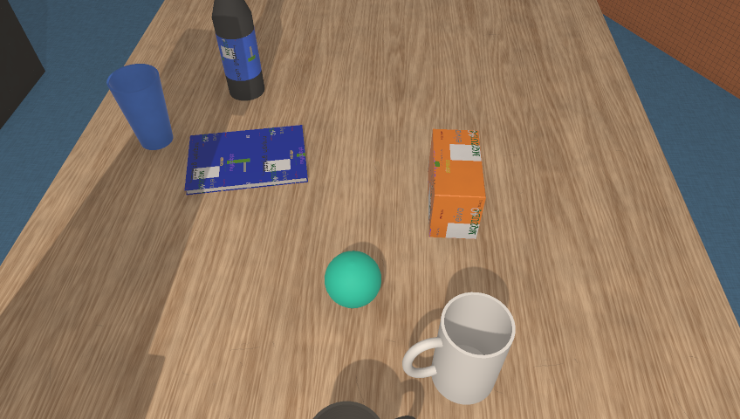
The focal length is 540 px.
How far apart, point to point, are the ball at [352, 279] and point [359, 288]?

Approx. 1.3 centimeters

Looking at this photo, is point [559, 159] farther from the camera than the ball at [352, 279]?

Yes

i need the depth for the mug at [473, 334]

Approx. 58.6 centimeters

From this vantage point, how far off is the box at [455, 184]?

Approx. 66.3 centimeters

